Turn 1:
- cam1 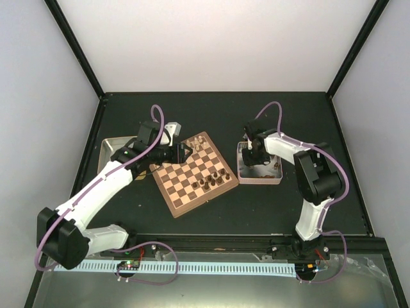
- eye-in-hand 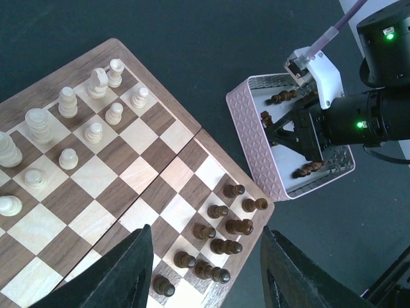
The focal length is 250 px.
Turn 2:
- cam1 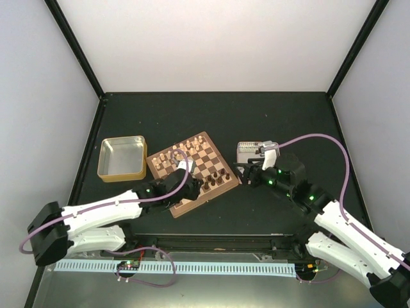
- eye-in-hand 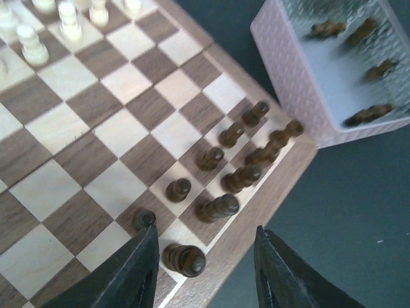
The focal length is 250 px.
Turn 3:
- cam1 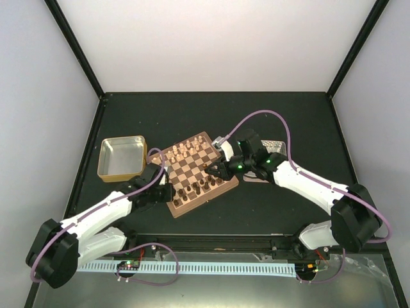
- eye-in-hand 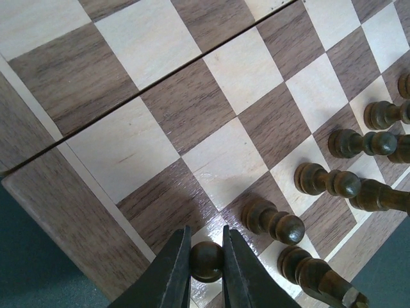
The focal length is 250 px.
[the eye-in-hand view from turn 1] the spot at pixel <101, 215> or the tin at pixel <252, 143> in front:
the spot at pixel <101, 215>
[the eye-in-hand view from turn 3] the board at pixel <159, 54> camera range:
4 inches
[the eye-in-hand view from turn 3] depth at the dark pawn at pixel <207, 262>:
4 inches
